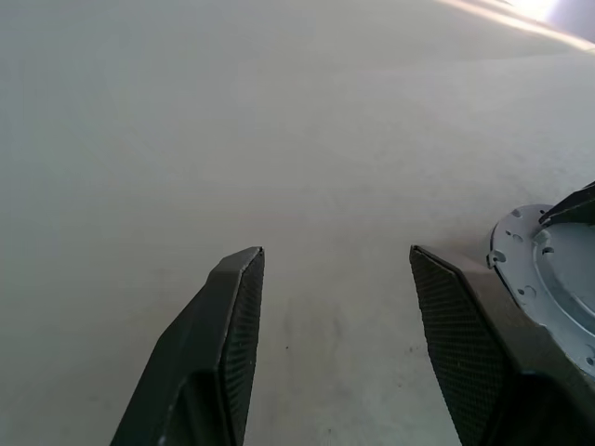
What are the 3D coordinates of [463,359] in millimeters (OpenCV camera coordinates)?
(32, 26, 69)

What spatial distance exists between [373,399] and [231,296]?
0.084m

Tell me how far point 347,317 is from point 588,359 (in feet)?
0.294

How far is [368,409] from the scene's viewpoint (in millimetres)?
125

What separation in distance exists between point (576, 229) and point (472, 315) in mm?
153

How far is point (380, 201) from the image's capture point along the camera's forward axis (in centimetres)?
21.0

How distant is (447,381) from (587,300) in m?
0.112

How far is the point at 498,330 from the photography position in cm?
6.0

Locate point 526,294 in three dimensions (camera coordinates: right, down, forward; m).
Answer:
(0.099, 0.030, 0.156)

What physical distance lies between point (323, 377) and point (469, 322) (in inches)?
3.04

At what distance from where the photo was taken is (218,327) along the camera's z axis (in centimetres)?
6.4

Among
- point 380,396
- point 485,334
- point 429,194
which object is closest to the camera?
point 485,334

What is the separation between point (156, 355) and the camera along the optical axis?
61 millimetres

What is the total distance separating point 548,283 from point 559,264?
1.2 centimetres

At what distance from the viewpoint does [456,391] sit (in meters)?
0.071

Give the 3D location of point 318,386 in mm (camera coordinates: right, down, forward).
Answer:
(7, 58, 128)

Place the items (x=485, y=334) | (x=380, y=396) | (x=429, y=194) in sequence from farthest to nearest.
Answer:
(x=429, y=194)
(x=380, y=396)
(x=485, y=334)

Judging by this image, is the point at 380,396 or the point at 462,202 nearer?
the point at 380,396

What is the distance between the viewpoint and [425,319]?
90mm

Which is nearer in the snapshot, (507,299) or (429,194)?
(507,299)

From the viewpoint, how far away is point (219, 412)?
0.201 feet

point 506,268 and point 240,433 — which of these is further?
point 506,268

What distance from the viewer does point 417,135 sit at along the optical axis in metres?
0.268
